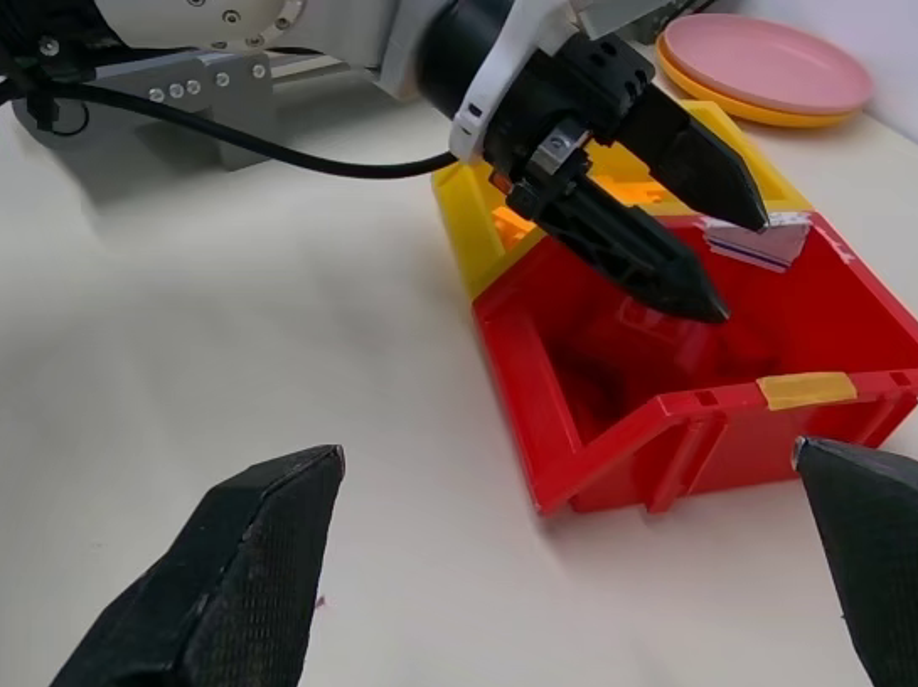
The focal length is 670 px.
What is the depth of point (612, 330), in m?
0.318
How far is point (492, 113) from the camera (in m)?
0.218
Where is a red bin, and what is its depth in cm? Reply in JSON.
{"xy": [640, 436], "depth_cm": 22.3}
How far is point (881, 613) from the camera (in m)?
0.080
